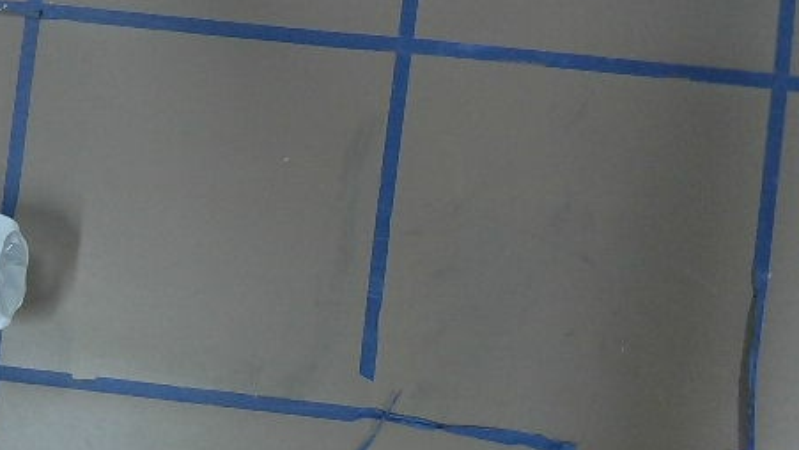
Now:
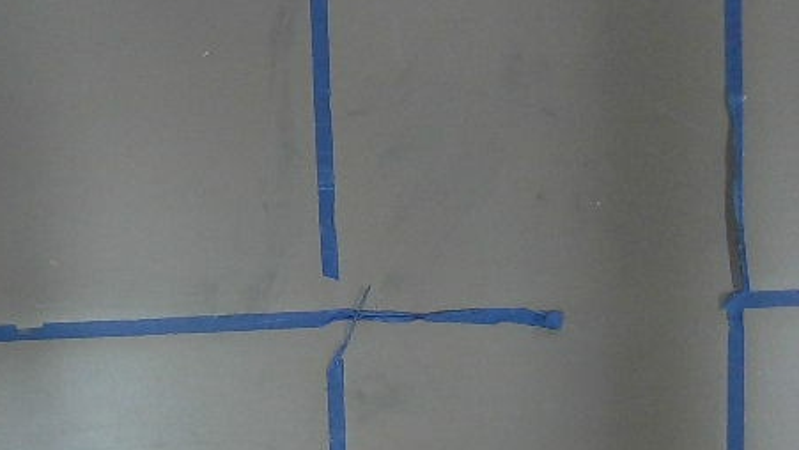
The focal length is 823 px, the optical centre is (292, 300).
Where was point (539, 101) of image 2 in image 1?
[580, 249]
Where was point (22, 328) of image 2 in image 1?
[76, 378]
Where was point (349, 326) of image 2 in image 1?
[376, 425]
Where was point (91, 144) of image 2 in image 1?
[169, 222]
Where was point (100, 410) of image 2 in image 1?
out of view
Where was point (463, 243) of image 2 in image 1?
[492, 366]
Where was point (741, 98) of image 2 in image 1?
[766, 274]
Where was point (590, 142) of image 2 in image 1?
[622, 293]
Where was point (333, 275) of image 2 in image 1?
[369, 375]
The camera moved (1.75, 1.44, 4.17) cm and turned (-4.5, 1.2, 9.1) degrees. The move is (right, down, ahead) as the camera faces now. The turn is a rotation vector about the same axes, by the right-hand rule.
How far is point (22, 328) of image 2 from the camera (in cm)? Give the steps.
Same point in image 1: (76, 378)
Lens distortion: small
Without the rotation = (76, 378) rotated by (4.5, -1.2, -9.1) degrees = (69, 348)
Parallax in x = 69 - 22 = 47 px
Pixels from centre = 69 - 292 = -223 px
Depth = (focal length * move right - pixels from centre * move ahead) / parallax = (823 * 1.75 - (-223) * 4.17) / 47 = (1440.25 - (-929.91)) / 47 = 2370.16 / 47 = 50.4 cm
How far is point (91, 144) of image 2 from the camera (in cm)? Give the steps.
Same point in image 1: (169, 222)
Lens distortion: small
Without the rotation = (169, 222) rotated by (4.5, -1.2, -9.1) degrees = (134, 178)
Parallax in x = 134 - 91 = 43 px
Pixels from centre = 134 - 292 = -158 px
Depth = (focal length * move right - pixels from centre * move ahead) / parallax = (823 * 1.75 - (-158) * 4.17) / 43 = (1440.25 - (-658.86)) / 43 = 2099.11 / 43 = 48.8 cm
